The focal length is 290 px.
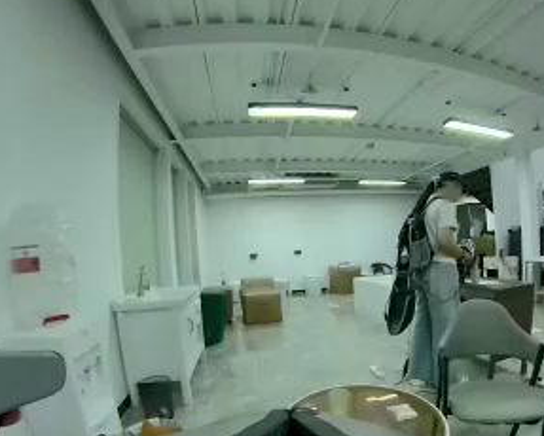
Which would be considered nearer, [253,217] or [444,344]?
[444,344]

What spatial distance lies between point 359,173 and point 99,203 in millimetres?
4234

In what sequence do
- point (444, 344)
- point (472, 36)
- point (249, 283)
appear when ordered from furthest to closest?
1. point (249, 283)
2. point (472, 36)
3. point (444, 344)

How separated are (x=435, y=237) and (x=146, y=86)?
2786mm

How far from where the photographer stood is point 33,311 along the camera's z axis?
88.9 cm

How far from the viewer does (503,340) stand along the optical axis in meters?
1.057

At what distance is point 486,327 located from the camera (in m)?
1.127

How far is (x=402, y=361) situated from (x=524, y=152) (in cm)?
456.5

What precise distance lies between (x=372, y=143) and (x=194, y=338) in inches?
155.76

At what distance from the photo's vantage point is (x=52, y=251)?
995 mm

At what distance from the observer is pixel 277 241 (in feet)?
16.639

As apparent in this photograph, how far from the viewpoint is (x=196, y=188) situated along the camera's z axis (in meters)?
5.160

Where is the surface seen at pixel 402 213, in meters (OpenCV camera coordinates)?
(2.469, -0.141, 5.168)

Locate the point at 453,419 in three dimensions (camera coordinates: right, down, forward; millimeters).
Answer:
(1107, 1191, 1273)

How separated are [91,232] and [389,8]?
107.74 inches

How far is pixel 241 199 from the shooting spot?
16.937ft

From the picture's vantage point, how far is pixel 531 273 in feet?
12.592

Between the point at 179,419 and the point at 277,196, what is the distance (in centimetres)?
403.9

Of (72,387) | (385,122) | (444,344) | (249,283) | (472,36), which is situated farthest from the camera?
(249,283)

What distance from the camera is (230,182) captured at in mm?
5231

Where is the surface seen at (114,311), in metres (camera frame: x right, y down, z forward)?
(-1.143, 0.637, 1.867)

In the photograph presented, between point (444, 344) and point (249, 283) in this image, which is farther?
point (249, 283)
